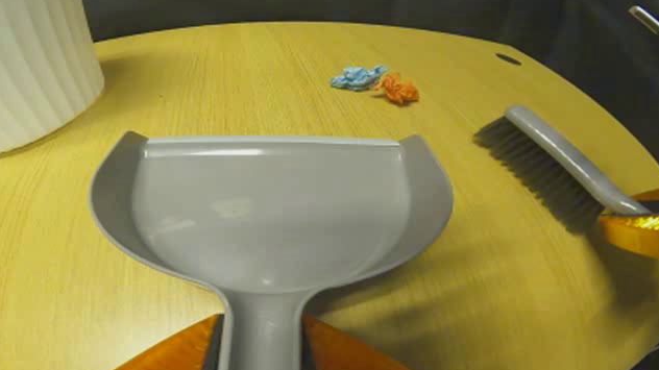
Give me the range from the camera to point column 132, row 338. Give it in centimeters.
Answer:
~11.9 cm
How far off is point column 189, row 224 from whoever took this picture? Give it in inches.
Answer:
~6.5 in
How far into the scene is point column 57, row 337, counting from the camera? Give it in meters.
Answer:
~0.106 m
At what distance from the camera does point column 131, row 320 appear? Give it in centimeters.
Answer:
~12.5 cm
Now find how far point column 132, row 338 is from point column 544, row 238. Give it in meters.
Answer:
~0.268 m
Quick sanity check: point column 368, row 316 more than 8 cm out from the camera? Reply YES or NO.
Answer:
YES
